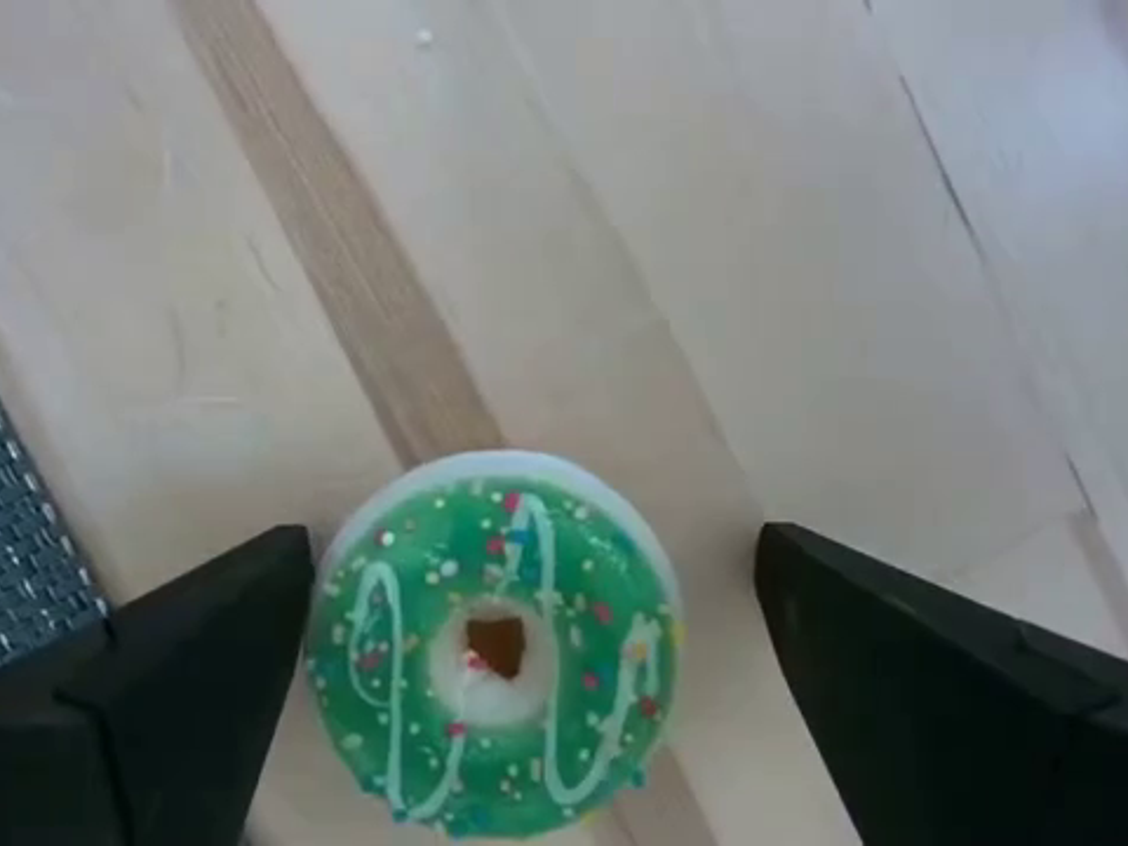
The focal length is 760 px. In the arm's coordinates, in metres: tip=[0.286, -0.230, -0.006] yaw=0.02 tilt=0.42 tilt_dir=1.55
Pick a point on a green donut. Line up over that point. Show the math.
Green donut: at (494, 640)
Going straight down, the gripper lands at: (538, 563)
Offset right in the image ≈ -0.007 m
Offset up in the image ≈ -0.008 m
Image right, in the arm's axes = (cos(yaw), sin(yaw)) = (cos(0.02), sin(0.02)) = (1.000, 0.020)
Image up, in the arm's axes = (-sin(yaw), cos(yaw)) = (-0.020, 1.000)
Move = offset right × image right + offset up × image up = -0.007 × (1.000, 0.020) + (-0.008) × (-0.020, 1.000) = (-0.007, -0.008) m
Goal = tip + move = (0.286, -0.230) + (-0.007, -0.008) = (0.279, -0.238) m
Length of the move = √((-0.007)² + (-0.008)²) = 0.011 m
Lined up before the move (within 0.02 m)? 0.011 < 0.02, so yes
